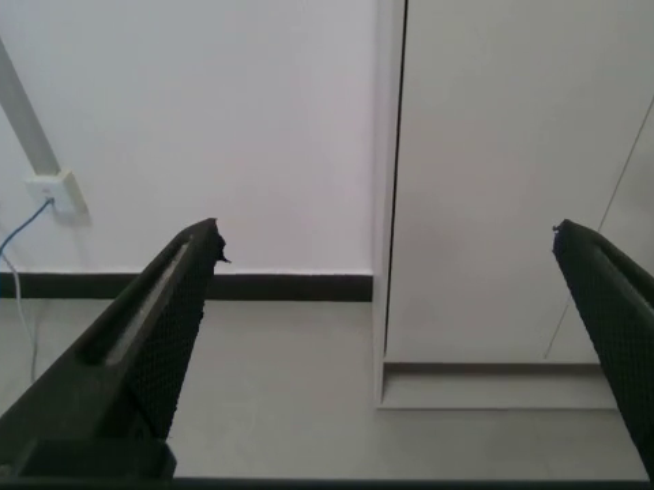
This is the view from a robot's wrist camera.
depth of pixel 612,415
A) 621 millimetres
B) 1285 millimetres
A) 621 millimetres
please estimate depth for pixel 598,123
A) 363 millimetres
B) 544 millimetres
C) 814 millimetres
A) 363 millimetres
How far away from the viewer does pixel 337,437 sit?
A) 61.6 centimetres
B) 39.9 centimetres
A) 61.6 centimetres
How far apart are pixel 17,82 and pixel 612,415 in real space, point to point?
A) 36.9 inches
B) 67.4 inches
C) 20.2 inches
A) 36.9 inches
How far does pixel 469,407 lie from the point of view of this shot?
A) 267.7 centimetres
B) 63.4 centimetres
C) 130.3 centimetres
B) 63.4 centimetres
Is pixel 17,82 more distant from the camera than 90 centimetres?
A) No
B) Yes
A) No
